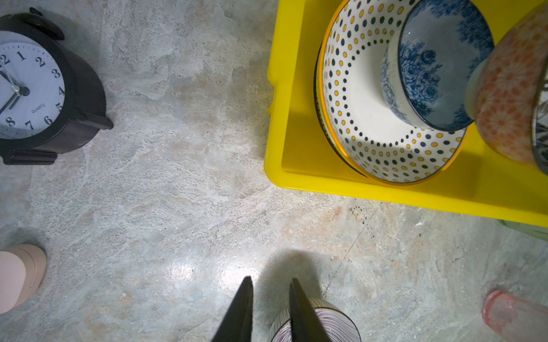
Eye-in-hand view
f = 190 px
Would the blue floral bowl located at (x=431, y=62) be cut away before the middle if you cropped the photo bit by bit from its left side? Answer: no
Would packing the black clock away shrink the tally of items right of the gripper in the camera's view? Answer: no
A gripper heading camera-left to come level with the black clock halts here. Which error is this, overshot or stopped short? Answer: stopped short
